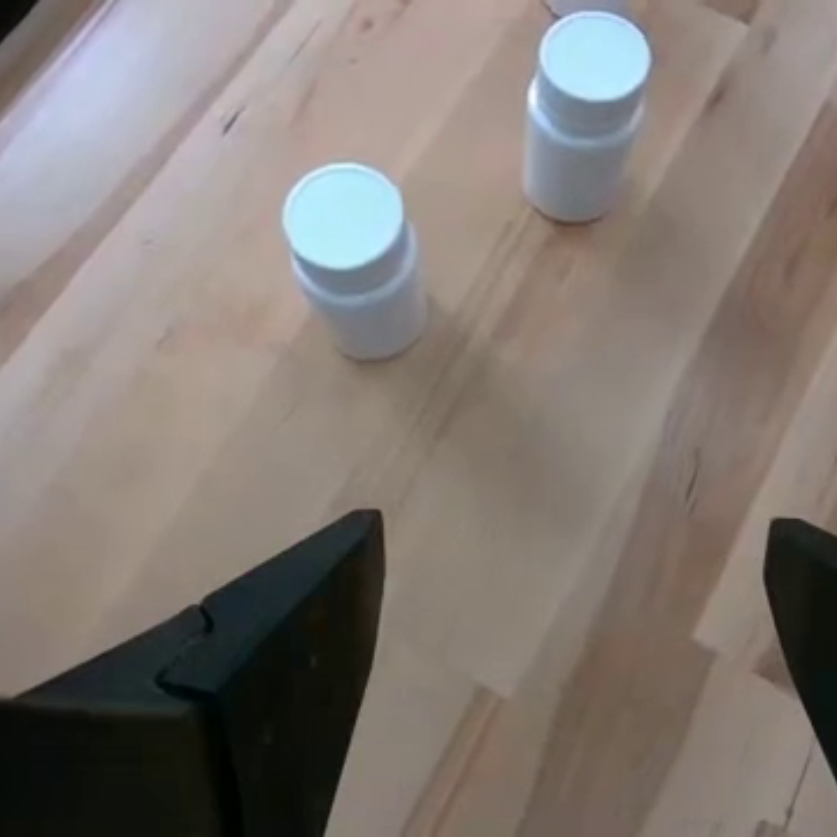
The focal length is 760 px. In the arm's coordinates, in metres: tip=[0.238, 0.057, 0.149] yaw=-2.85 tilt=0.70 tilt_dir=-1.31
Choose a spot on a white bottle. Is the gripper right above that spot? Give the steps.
White bottle: pixel (589, 82)
Going straight down, the gripper lands at: (538, 640)
Error right in the image: about 0.013 m
Error up in the image: about 0.161 m
Image right, in the arm's axes = (cos(yaw), sin(yaw)) = (cos(-2.85), sin(-2.85)) = (-0.958, -0.287)
Image up, in the arm's axes = (-sin(yaw), cos(yaw)) = (0.287, -0.958)
Move = error right * image right + error up * image up = 0.013 * (-0.958, -0.287) + 0.161 * (0.287, -0.958) = (0.034, -0.158) m
Target = tip + move = (0.238, 0.057) + (0.034, -0.158) = (0.272, -0.101) m
Length of the move = sqrt(0.034^2 + (-0.158)^2) = 0.162 m
Lined up (within 0.02 m)? 0.162 >= 0.02, so no
